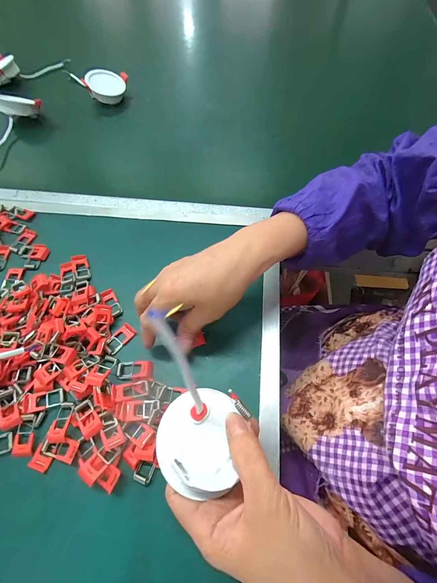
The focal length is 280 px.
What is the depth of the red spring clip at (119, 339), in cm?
31.7
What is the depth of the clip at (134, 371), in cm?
29.9
